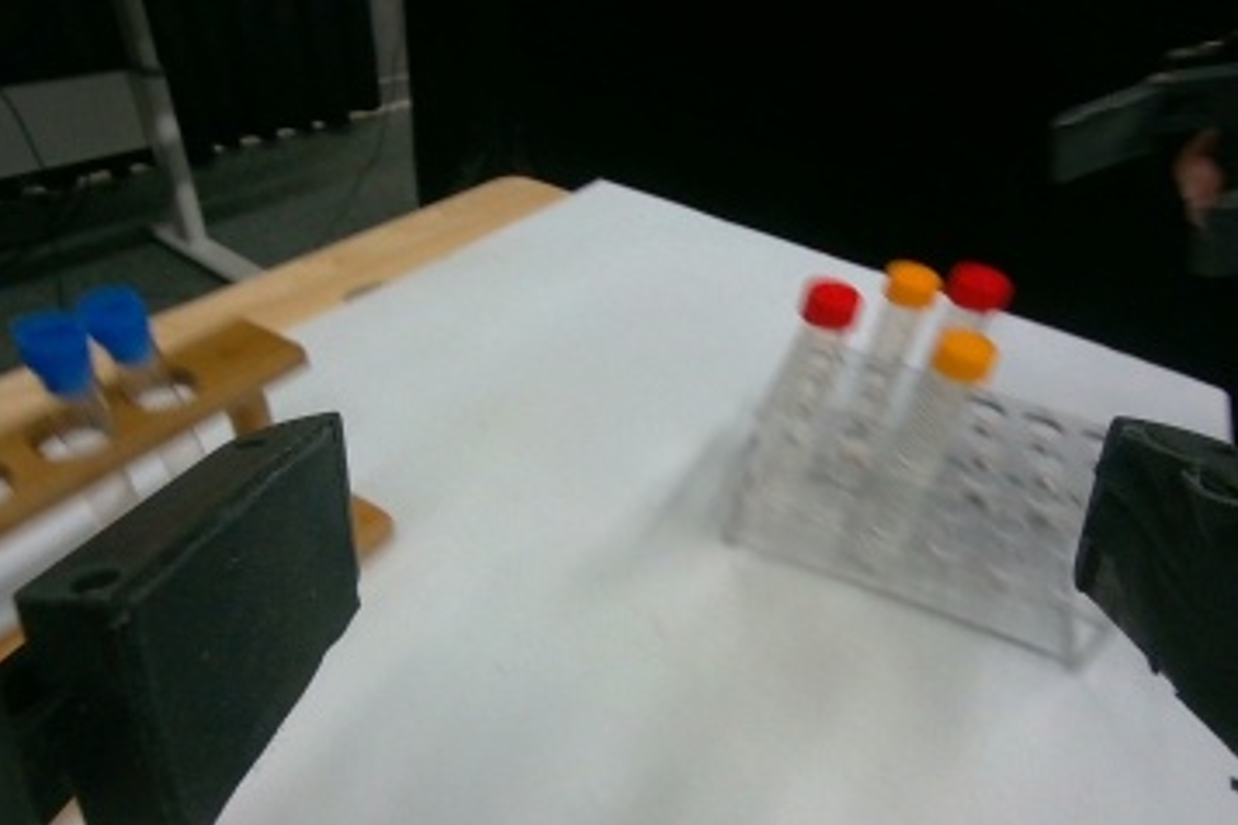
Exchanging the red cap at (979, 285) with the blue cap at (50, 337), does the blue cap at (50, 337) travel toward the image's right or left side?
right
Loading items starting from the right side of the image, is the blue cap at (50, 337) loaded after or before the red cap at (979, 285)?
after
